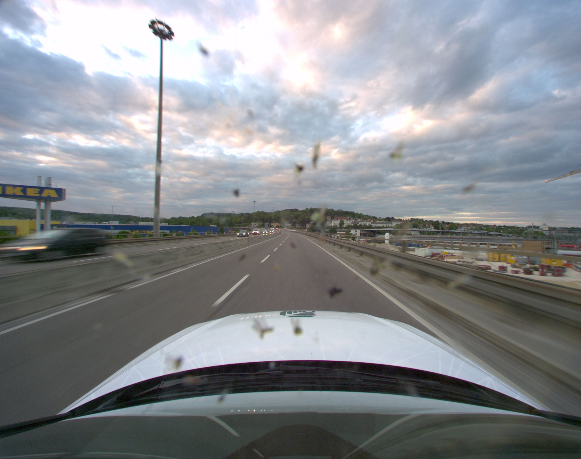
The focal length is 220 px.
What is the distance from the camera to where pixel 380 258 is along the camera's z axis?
816cm

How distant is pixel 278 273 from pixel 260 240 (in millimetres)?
24311

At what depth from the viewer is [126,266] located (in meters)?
7.37

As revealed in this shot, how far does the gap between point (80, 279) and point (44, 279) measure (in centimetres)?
80

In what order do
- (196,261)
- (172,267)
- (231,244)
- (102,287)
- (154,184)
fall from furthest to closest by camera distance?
(154,184)
(231,244)
(196,261)
(172,267)
(102,287)

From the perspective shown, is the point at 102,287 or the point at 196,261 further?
the point at 196,261

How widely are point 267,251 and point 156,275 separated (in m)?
8.84

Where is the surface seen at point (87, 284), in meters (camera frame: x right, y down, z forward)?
(-5.63, 1.50, 5.89)

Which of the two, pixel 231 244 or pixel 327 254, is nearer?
pixel 327 254

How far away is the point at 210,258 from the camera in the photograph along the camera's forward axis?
39.9 feet

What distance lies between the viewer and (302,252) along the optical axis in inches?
575

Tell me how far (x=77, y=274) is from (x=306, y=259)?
8277 mm

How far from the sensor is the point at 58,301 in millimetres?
4616

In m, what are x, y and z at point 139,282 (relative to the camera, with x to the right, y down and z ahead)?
(-4.66, 1.62, 6.54)

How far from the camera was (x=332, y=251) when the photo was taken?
1486 centimetres

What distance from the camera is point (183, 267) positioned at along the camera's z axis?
9.34 metres

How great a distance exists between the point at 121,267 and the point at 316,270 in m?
6.58

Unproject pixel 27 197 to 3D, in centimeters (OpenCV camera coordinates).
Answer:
(-6756, -776, 5488)

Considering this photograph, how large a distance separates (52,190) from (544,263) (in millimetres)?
123779

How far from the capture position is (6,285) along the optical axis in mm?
4353

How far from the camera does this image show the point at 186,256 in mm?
11326

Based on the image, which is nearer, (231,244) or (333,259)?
(333,259)

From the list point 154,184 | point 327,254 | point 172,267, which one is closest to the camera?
point 172,267
